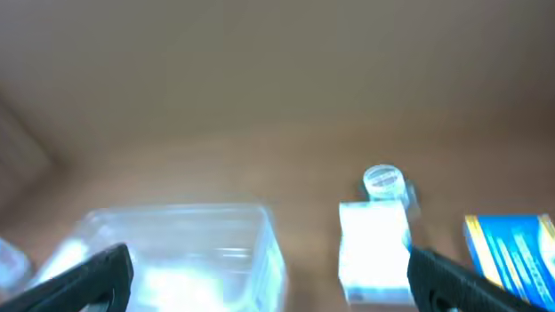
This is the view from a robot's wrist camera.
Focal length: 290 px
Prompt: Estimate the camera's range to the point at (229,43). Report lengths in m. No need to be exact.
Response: ~0.56 m

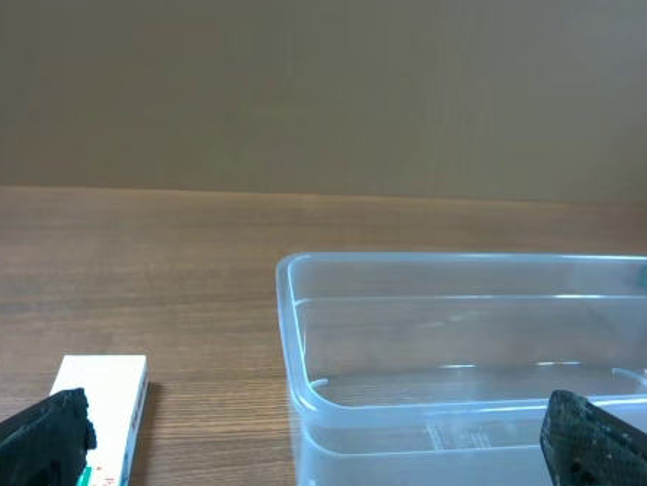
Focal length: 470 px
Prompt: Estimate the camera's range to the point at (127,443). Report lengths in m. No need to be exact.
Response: ~0.26 m

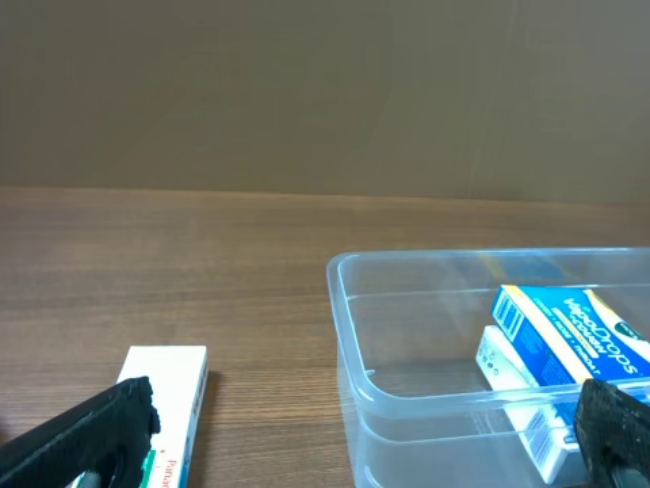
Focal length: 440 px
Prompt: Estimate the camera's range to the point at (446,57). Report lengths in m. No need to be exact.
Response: ~0.53 m

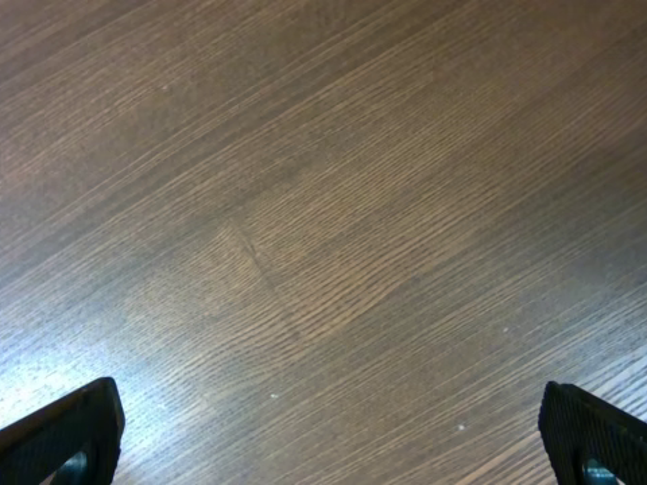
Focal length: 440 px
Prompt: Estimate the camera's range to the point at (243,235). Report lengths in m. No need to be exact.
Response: ~0.30 m

